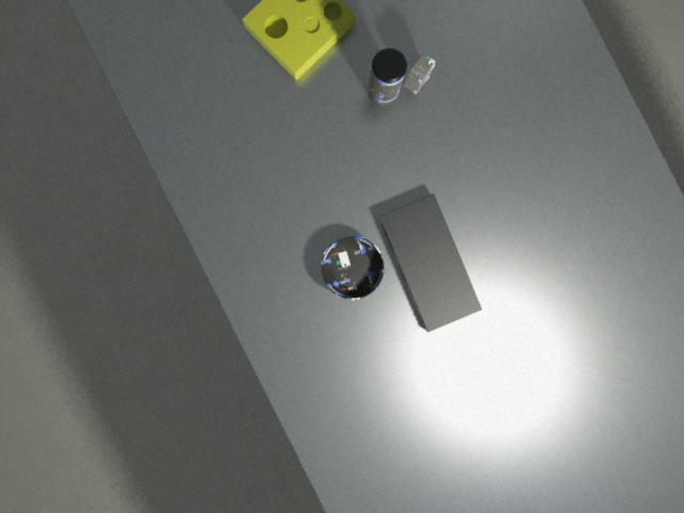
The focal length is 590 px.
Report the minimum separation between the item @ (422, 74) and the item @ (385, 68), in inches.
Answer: Approx. 0.4 inches
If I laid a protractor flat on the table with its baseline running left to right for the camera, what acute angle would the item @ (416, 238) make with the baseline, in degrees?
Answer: Approx. 67 degrees
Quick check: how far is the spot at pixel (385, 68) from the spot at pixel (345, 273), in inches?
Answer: Approx. 13.3 inches
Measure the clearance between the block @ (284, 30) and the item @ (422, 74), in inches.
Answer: Approx. 5.2 inches
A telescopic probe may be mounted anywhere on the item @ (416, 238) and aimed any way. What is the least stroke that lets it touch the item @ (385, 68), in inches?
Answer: Approx. 6.7 inches
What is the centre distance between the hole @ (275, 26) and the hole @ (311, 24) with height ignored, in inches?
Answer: Approx. 2.3 inches
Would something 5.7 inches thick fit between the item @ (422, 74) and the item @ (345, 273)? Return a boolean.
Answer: True
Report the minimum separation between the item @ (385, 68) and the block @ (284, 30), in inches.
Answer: Approx. 3.6 inches
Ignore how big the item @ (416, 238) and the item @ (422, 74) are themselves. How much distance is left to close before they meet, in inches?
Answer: Approx. 6.9 inches
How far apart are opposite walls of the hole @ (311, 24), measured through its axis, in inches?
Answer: Approx. 1.1 inches
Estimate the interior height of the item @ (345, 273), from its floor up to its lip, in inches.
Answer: Approx. 1.3 inches
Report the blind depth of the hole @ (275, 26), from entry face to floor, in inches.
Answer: Approx. 0.9 inches
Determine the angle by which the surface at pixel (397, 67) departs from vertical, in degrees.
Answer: Approx. 89 degrees
